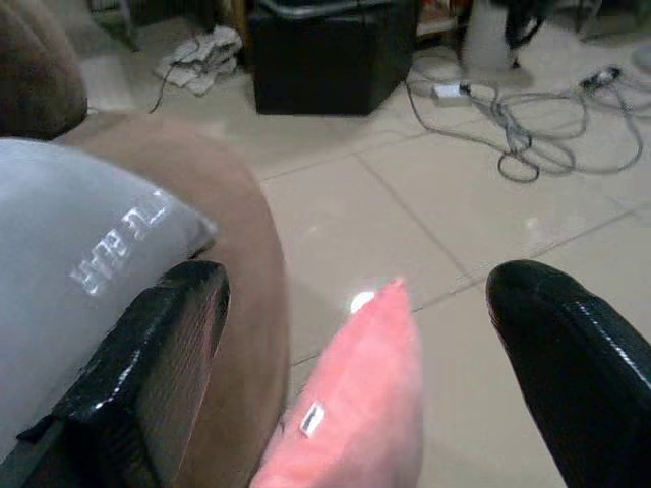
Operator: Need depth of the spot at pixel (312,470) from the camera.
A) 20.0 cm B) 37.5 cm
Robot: B
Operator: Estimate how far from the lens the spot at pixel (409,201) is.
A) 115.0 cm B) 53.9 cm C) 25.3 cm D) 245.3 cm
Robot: A
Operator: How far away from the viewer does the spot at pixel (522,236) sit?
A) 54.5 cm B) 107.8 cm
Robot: B
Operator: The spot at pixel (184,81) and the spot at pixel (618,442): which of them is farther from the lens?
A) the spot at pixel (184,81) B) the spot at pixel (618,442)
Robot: A
